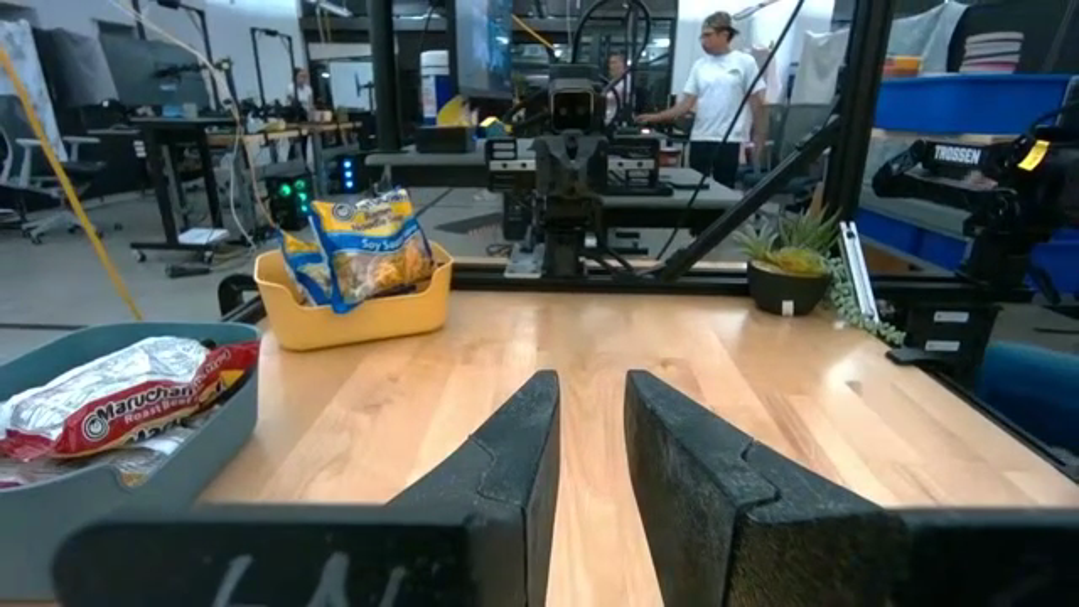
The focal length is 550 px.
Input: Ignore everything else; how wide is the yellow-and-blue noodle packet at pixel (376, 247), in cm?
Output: 10.4
